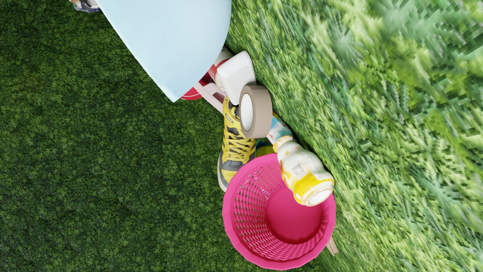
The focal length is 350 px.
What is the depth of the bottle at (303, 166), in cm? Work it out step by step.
Edge pixels: (277, 140), (323, 201)
True size parallel to the image plane ≈ 11.4 cm
Size in pixels = sqrt((323 - 277)^2 + (201 - 140)^2) = 76 px
Depth = focal length * true size / size in pixels = 350 * 11.4 / 76 = 52.5 cm
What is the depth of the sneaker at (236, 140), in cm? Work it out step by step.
Edge pixels: (228, 98), (221, 188)
True size parallel to the image plane ≈ 19.8 cm
Size in pixels = sqrt((228 - 221)^2 + (188 - 98)^2) = 90 px
Depth = focal length * true size / size in pixels = 350 * 19.8 / 90 = 77.0 cm
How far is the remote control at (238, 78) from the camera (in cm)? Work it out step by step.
Edge pixels: (217, 86), (251, 58)
True size parallel to the image plane ≈ 7.8 cm
Size in pixels = sqrt((251 - 217)^2 + (86 - 58)^2) = 44 px
Depth = focal length * true size / size in pixels = 350 * 7.8 / 44 = 62.0 cm
